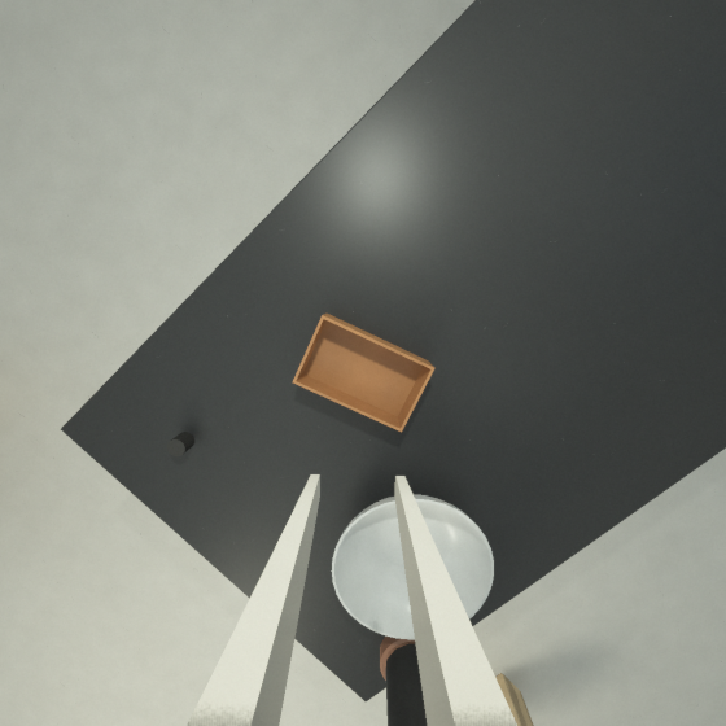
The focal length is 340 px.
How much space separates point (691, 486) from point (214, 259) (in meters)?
1.673

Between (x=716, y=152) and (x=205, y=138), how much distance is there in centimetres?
107.9

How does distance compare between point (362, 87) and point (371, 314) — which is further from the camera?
point (362, 87)

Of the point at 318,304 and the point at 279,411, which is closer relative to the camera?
the point at 318,304

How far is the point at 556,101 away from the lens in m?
0.334

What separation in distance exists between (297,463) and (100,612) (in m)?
1.456

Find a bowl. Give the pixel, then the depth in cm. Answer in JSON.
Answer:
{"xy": [381, 565], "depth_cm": 42.9}

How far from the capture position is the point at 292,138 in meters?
0.944

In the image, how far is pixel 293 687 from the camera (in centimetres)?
129.9

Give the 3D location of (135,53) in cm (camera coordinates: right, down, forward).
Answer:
(-60.8, -82.7, 91.3)

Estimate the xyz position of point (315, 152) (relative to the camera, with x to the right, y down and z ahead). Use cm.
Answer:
(-13.2, -58.6, 94.9)

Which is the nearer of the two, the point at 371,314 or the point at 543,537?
the point at 371,314

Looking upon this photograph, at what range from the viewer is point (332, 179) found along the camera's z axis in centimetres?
35.1

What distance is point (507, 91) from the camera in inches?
13.10

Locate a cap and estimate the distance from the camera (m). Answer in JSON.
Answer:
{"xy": [180, 444], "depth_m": 0.385}

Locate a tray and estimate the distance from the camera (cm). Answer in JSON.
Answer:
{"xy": [363, 372], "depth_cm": 38.5}

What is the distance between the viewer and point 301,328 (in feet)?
1.247

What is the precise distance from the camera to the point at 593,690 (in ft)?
4.180

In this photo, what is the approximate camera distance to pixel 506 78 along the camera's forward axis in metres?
0.331

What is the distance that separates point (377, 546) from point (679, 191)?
1.674 feet
